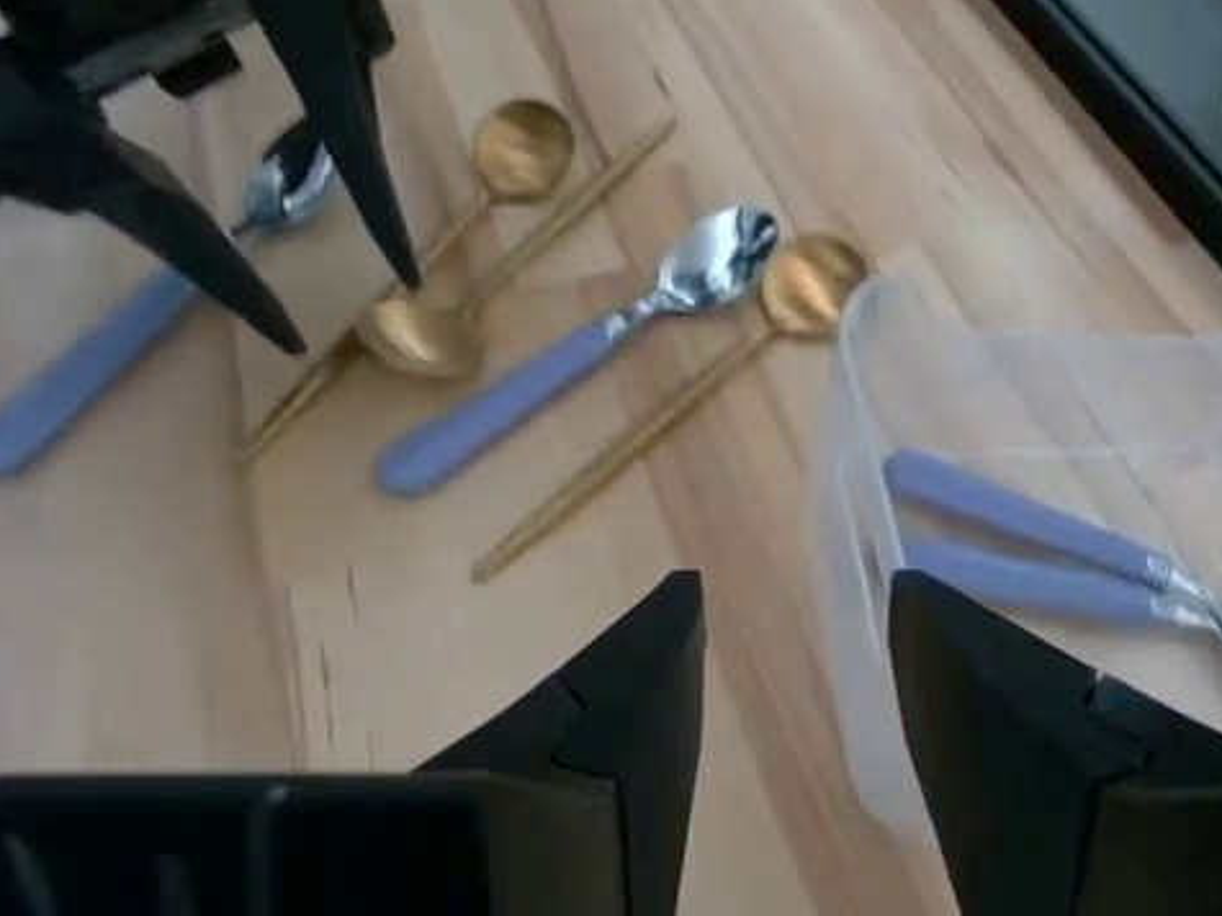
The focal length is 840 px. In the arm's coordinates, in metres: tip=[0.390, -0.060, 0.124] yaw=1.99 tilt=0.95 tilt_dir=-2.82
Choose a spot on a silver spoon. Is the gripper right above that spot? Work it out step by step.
Silver spoon: pixel (19, 430)
Spot straight below the gripper: (703, 801)
Offset right in the image ≈ -0.200 m
Offset up in the image ≈ 0.090 m
Image right, in the arm's axes = (cos(yaw), sin(yaw)) = (cos(1.99), sin(1.99)) = (-0.407, 0.913)
Image up, in the arm's axes = (-sin(yaw), cos(yaw)) = (-0.913, -0.407)
Move = offset right · image right + offset up · image up = -0.200 · (-0.407, 0.913) + 0.090 · (-0.913, -0.407) = (-0.001, -0.219) m
New position = tip + move = (0.390, -0.060) + (-0.001, -0.219) = (0.389, -0.279) m
Distance to move = √((-0.001)² + (-0.219)²) = 0.219 m
Lined up (within 0.02 m)? 0.219 ≥ 0.02, so no
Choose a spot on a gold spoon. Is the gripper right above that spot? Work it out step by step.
Gold spoon: pixel (819, 268)
Spot straight below the gripper: (703, 801)
Offset right in the image ≈ 0.036 m
Offset up in the image ≈ 0.178 m
Image right, in the arm's axes = (cos(yaw), sin(yaw)) = (cos(1.99), sin(1.99)) = (-0.407, 0.913)
Image up, in the arm's axes = (-sin(yaw), cos(yaw)) = (-0.913, -0.407)
Move = offset right · image right + offset up · image up = 0.036 · (-0.407, 0.913) + 0.178 · (-0.913, -0.407) = (-0.177, -0.040) m
New position = tip + move = (0.390, -0.060) + (-0.177, -0.040) = (0.213, -0.100) m
Distance to move = √((-0.177)² + (-0.040)²) = 0.181 m
Lined up (within 0.02 m)? 0.181 ≥ 0.02, so no
